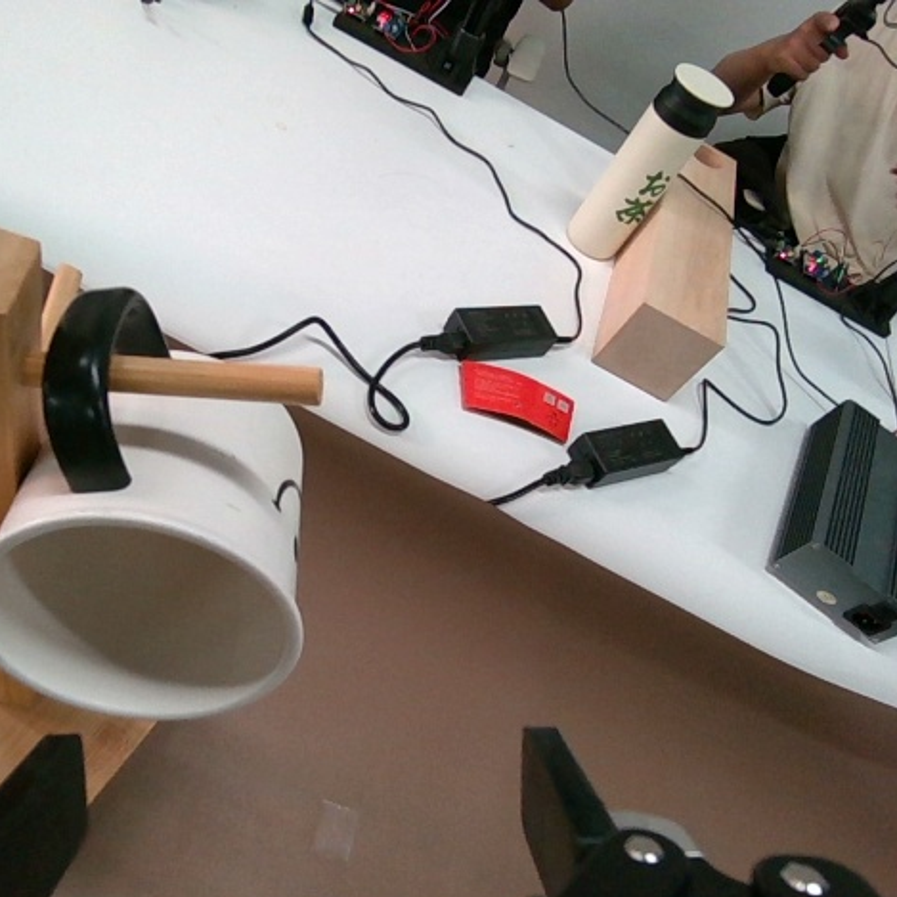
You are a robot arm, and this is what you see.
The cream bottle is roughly 6.5 centimeters across.
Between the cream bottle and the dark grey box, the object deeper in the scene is the cream bottle.
